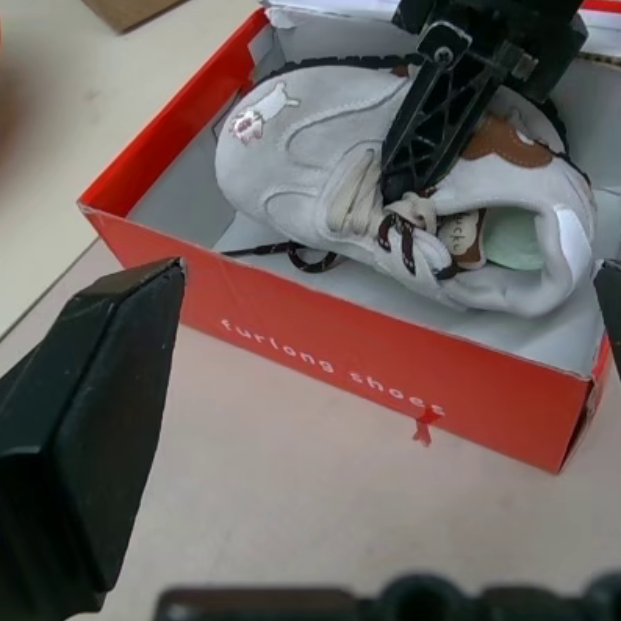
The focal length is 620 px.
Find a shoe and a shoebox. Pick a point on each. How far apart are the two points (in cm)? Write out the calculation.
Shoe: at (499, 236), depth ~ 24.1 cm
Shoebox: at (506, 382), depth ~ 18.9 cm
Difference in the image plane ~ 4.7 cm
Depth difference = 24.1 - 18.9 = 5.2 cm
Straight-line distance = sqrt(difference in the image plane**2 + depth difference**2) = sqrt(4.7**2 + 5.2**2) = 7.0 cm
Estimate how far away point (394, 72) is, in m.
0.254
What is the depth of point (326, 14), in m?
0.296
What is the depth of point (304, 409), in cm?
26.0
